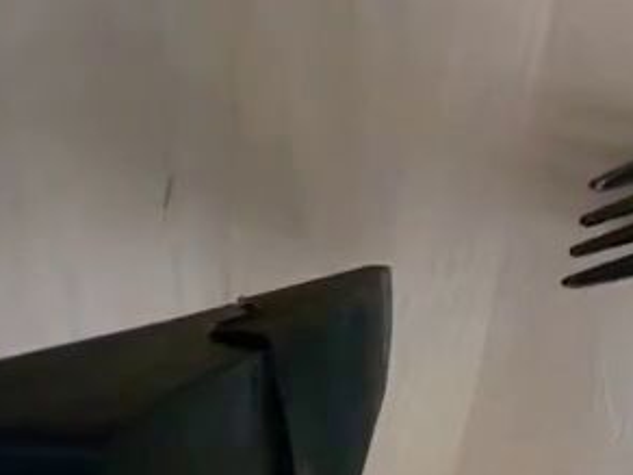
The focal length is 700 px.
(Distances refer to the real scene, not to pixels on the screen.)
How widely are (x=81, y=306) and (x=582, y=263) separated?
0.275ft

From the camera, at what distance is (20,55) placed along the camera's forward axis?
96mm

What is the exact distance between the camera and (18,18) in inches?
3.70

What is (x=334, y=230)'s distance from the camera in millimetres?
114

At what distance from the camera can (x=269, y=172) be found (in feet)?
0.353

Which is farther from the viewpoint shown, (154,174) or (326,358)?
(154,174)

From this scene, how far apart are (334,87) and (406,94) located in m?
0.011

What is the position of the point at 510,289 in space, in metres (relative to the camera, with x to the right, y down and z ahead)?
(0.035, 0.009, 0.124)

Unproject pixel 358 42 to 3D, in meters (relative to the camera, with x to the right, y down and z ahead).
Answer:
(0.006, -0.028, 0.100)

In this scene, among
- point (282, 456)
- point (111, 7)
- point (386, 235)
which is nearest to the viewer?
point (282, 456)

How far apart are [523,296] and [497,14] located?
51 millimetres

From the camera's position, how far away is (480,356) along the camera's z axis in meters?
0.129

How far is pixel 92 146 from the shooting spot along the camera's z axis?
10.3 centimetres

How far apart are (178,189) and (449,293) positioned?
4.9 centimetres

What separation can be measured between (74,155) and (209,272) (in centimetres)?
2.6

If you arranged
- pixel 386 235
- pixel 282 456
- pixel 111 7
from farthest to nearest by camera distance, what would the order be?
pixel 386 235 > pixel 111 7 > pixel 282 456

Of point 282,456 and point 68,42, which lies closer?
point 282,456

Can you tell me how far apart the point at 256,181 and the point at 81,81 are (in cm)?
2.7

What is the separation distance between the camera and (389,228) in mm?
115

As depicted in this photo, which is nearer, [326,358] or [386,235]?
[326,358]

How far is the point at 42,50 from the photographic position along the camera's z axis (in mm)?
96

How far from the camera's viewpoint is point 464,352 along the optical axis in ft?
0.421

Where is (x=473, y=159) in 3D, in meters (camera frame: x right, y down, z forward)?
(0.026, -0.013, 0.111)
